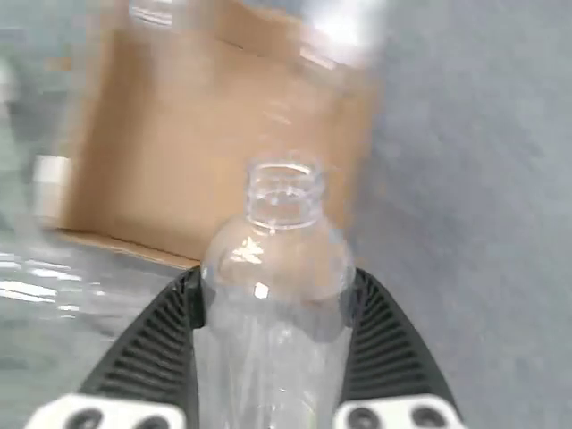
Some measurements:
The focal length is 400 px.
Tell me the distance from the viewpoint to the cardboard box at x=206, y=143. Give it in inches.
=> About 11.3 in
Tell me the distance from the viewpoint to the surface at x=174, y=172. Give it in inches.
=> About 11.2 in
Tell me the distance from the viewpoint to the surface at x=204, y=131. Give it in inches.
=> About 11.4 in
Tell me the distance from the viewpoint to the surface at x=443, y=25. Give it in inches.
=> About 12.8 in
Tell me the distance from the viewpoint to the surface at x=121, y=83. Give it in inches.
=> About 11.0 in
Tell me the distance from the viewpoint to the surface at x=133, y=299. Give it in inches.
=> About 10.7 in
